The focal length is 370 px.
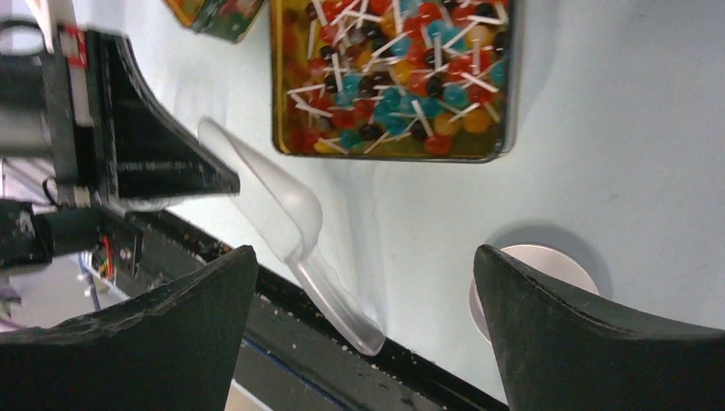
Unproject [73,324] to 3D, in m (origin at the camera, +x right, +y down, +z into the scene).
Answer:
(-0.059, 0.024, 0.074)

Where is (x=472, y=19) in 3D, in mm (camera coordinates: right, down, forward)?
(70, -123, 240)

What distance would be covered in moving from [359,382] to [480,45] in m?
0.298

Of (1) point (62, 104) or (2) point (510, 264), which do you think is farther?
(1) point (62, 104)

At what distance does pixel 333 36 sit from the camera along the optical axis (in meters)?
0.294

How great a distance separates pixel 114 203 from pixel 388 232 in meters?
0.195

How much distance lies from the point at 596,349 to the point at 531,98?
8.37 inches

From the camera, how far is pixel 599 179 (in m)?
0.232

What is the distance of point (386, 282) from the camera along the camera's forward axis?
1.037ft

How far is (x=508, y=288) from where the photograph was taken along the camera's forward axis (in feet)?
0.368

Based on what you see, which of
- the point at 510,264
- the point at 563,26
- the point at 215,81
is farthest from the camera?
the point at 215,81

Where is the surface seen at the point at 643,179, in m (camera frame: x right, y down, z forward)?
(0.169, -0.016, 0.222)

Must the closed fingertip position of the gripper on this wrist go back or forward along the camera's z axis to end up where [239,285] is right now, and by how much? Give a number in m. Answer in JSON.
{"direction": "back", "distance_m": 0.019}

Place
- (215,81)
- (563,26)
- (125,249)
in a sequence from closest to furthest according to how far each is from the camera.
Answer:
(563,26), (215,81), (125,249)

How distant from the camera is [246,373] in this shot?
0.410 metres

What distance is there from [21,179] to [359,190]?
65.2 centimetres

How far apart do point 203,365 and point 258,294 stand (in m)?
0.300

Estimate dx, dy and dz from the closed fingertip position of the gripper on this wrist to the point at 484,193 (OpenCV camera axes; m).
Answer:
(0.087, -0.027, 0.118)

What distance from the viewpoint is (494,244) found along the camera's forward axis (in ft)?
0.884

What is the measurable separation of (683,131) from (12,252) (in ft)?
2.032

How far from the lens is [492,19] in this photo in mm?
232

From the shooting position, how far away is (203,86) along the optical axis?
0.389 meters

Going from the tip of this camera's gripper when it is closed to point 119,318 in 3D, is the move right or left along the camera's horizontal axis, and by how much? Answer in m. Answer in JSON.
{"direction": "left", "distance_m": 0.051}

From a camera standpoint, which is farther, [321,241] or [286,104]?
[321,241]

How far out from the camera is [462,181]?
0.274 meters

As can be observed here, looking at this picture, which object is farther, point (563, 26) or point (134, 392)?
point (563, 26)

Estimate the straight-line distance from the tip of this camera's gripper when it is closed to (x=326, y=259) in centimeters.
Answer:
19.9
